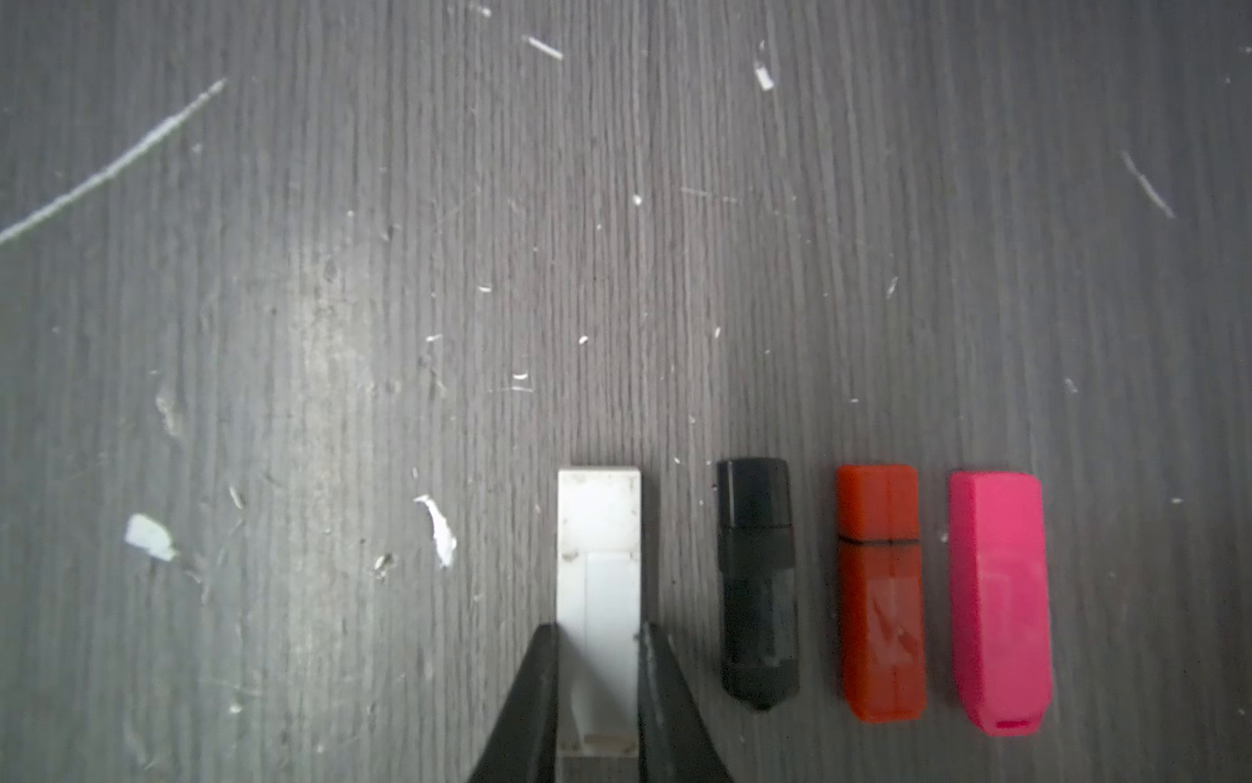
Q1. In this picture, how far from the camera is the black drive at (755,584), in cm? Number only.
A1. 9.9

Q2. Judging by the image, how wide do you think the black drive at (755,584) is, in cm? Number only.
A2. 1.7

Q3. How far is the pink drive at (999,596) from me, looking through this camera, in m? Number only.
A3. 0.104

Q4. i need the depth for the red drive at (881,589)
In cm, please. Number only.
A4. 10.2

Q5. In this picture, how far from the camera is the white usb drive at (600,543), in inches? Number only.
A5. 3.7

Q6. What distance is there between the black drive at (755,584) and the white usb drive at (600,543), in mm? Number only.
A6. 37

